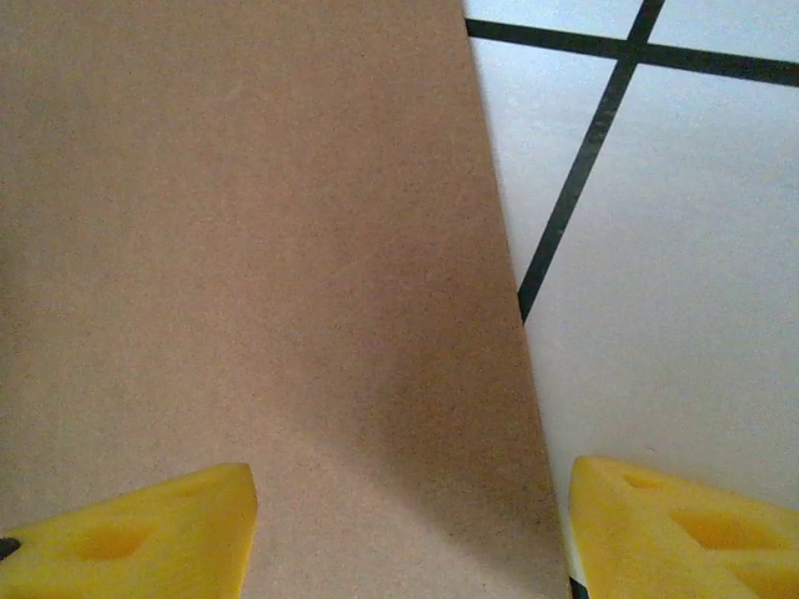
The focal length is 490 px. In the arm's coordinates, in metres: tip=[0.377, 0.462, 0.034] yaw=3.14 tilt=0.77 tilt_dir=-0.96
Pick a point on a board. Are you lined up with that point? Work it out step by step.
Board: pixel (250, 250)
Where the gripper would land if lowered straight down: (443, 472)
Error right in the image ≈ -0.055 m
Error up in the image ≈ 0.056 m
Image right, in the arm's axes = (cos(yaw), sin(yaw)) = (cos(3.14), sin(3.14)) = (-1.000, 0.002)
Image up, in the arm's axes = (-sin(yaw), cos(yaw)) = (-0.002, -1.000)
Move = error right × image right + error up × image up = -0.055 × (-1.000, 0.002) + 0.056 × (-0.002, -1.000) = (0.055, -0.056) m
New position = tip + move = (0.377, 0.462) + (0.055, -0.056) = (0.432, 0.406) m
Length of the move = √(0.055² + (-0.056)²) = 0.078 m
Lined up (within 0.02 m)? 0.078 ≥ 0.02, so no
